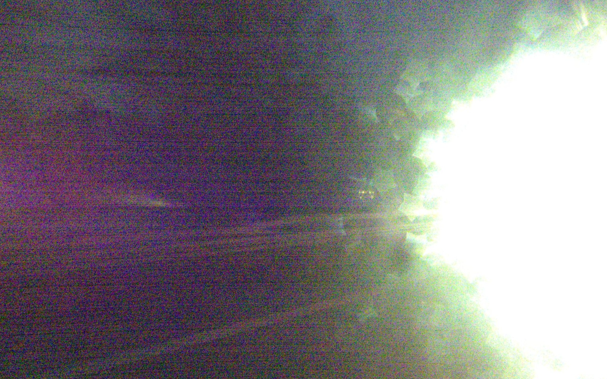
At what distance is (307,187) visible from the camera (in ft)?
90.3

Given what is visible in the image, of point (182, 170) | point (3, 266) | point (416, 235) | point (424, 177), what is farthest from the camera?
point (424, 177)

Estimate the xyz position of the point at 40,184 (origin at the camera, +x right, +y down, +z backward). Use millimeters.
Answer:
(-7332, -134, -10111)

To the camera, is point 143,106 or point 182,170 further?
point 182,170

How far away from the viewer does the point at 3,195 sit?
937 centimetres

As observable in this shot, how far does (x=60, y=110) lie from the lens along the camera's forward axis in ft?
29.3

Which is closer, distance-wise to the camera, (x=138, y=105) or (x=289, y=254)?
(x=289, y=254)

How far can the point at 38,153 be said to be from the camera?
941cm

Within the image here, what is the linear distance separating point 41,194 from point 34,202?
4.87 ft

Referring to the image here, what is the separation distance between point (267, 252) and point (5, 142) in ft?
23.6

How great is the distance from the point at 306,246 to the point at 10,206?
7.48 m

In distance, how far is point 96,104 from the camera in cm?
971

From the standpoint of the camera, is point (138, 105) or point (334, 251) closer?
point (334, 251)

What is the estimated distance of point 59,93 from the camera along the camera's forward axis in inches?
338

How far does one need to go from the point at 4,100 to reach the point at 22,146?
145cm

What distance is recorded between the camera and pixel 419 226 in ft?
42.0

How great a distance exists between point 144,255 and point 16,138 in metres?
6.75

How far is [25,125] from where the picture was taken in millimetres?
9731

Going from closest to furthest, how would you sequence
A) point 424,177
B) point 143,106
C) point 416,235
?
point 143,106
point 416,235
point 424,177

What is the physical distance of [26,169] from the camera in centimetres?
998

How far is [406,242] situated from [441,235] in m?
2.77

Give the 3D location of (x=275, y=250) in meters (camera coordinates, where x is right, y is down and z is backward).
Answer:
(-0.73, 1.53, -9.62)

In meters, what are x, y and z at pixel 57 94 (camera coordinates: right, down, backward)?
(-6.23, -2.32, -9.24)
